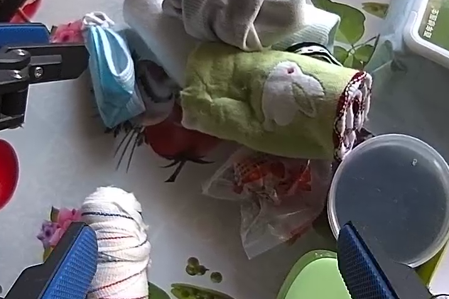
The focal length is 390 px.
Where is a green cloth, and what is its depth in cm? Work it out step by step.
Position in the image: (279, 103)
Edge pixels: (257, 150), (280, 51)
Size in pixels = √((280 - 257)² + (150 - 51)²) = 102 px
Actual size ≈ 5.8 cm
Distance = focal length · actual size / size in pixels = 390 · 5.8 / 102 = 22.2 cm
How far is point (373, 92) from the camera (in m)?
0.22
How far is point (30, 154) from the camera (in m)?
0.30
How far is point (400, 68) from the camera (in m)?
0.21
